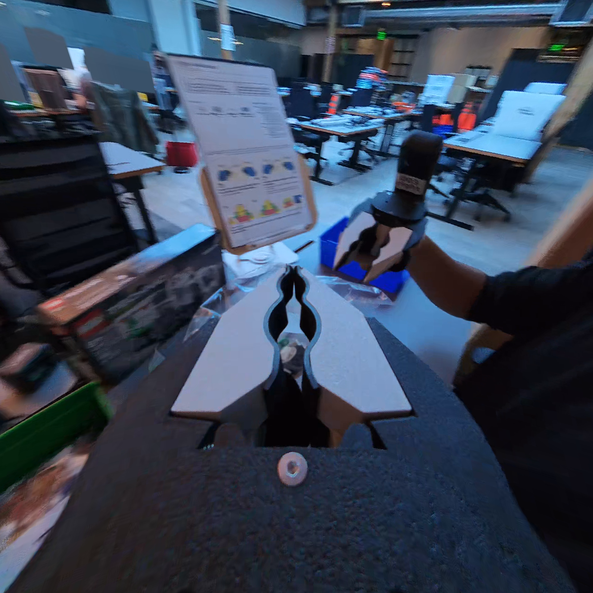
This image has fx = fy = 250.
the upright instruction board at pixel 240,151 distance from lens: 64.7 cm
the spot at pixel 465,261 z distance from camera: 236.5 cm
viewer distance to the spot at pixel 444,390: 7.0 cm
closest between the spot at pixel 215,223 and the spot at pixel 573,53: the spot at pixel 215,223
